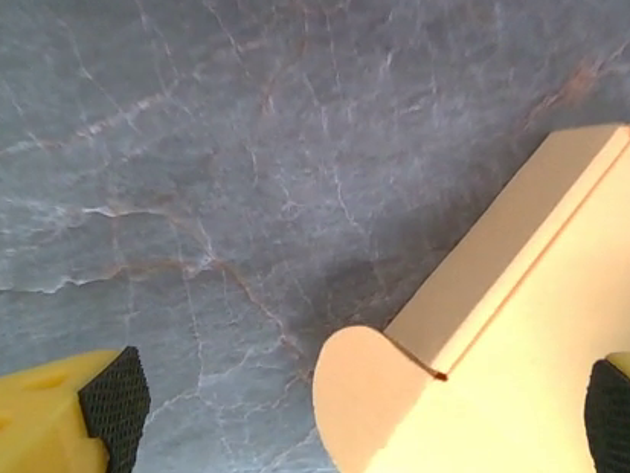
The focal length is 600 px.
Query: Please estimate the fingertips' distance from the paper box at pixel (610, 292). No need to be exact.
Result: 12 cm.
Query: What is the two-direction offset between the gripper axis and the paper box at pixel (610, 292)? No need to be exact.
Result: 8 cm right / 5 cm down.
